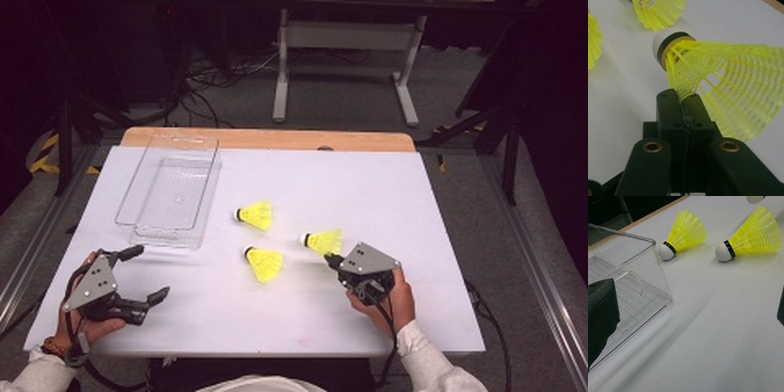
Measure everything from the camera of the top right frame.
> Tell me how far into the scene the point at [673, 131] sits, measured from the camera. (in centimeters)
roughly 8 cm
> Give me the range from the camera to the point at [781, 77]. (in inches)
roughly 5 in
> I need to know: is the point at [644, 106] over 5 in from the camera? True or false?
true
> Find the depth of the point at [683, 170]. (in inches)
roughly 3 in
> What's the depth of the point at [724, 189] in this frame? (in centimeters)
roughly 6 cm
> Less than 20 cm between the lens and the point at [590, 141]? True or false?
true
